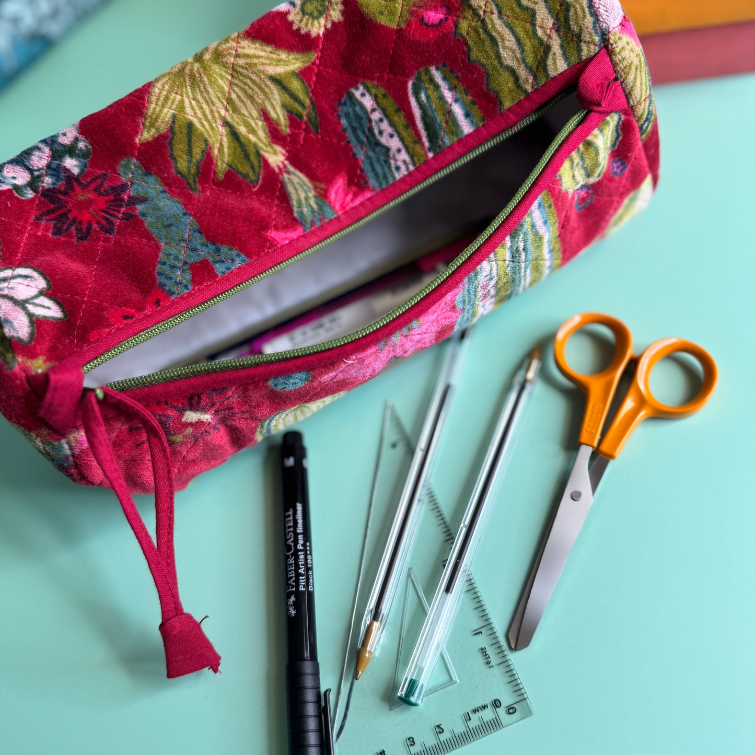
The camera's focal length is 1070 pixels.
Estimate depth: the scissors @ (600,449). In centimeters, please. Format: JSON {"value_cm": 37.5}
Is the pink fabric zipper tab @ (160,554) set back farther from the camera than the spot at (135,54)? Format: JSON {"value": false}
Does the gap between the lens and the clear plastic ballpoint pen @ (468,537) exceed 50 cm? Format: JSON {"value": false}
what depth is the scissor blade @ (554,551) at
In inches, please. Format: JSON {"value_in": 14.3}
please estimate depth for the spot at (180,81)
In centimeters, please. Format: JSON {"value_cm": 35.9}
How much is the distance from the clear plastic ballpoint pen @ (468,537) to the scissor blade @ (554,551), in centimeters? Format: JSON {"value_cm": 3.0}
